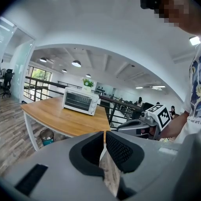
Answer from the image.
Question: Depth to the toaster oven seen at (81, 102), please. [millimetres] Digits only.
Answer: 736

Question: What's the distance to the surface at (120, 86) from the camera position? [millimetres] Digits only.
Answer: 6265

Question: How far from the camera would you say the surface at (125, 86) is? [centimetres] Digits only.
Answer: 621.7

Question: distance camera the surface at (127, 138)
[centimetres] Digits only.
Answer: 7.1

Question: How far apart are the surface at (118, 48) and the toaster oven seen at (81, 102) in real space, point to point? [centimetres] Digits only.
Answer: 168.6

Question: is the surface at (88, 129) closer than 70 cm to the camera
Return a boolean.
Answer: True

